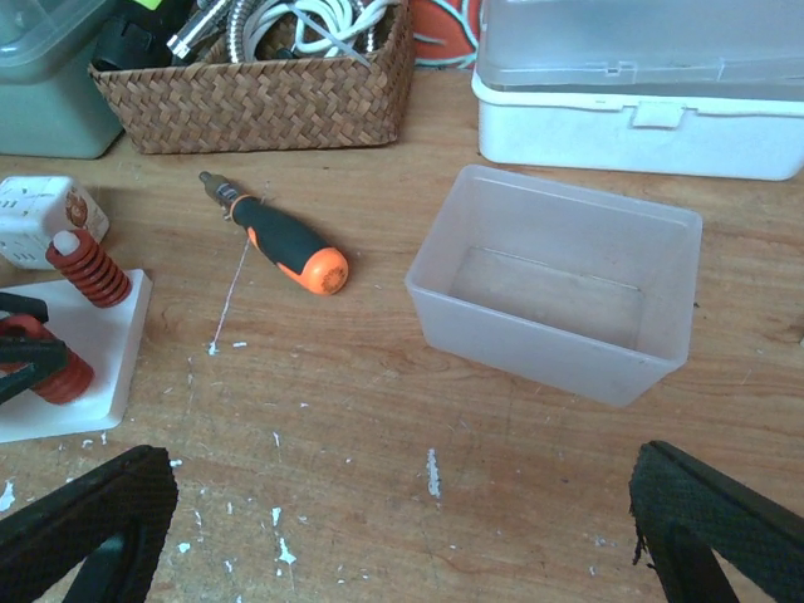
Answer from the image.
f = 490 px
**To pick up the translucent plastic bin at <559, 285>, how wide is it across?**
Approx. 0.145m.

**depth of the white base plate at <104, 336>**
Approx. 0.334m.

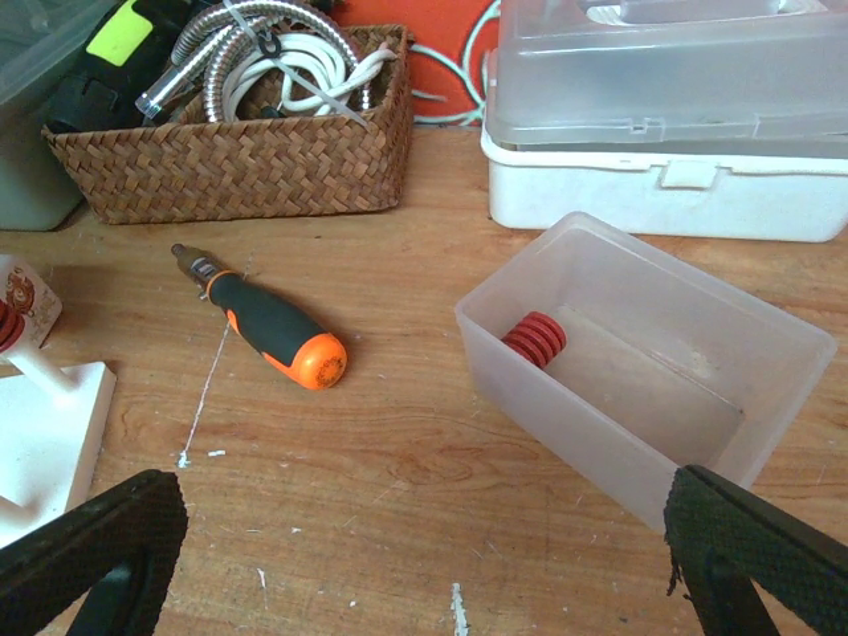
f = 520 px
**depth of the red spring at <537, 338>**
Approx. 0.293m.

